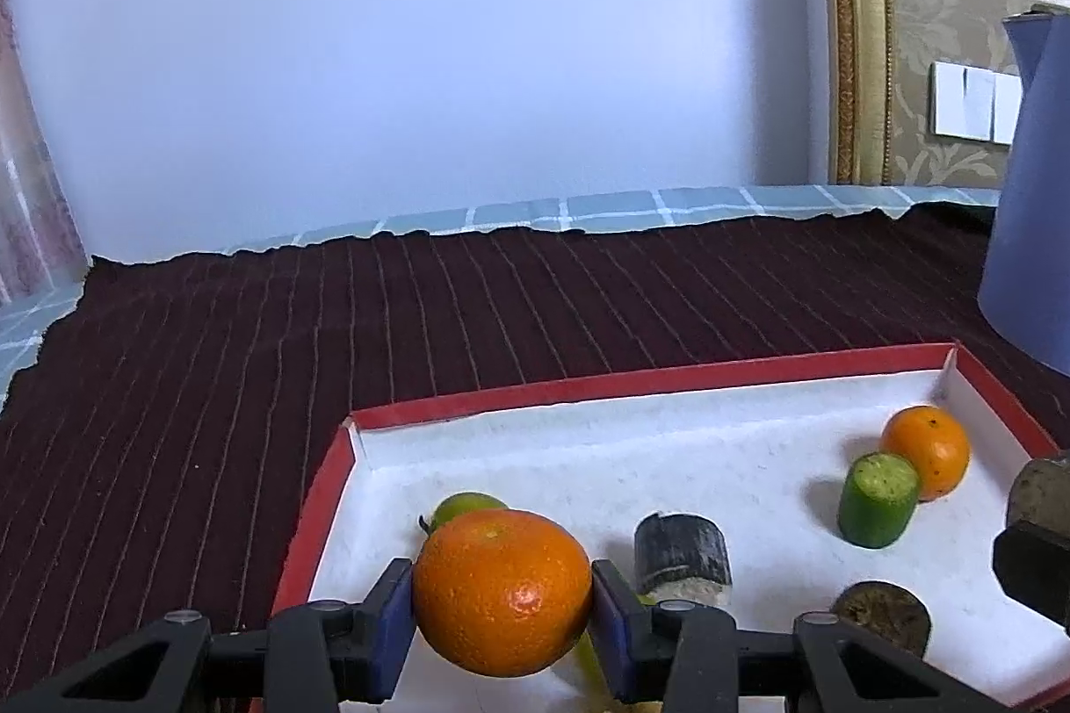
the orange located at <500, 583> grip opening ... 37 mm
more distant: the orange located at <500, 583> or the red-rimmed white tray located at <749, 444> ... the red-rimmed white tray
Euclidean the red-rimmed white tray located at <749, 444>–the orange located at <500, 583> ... 203 mm
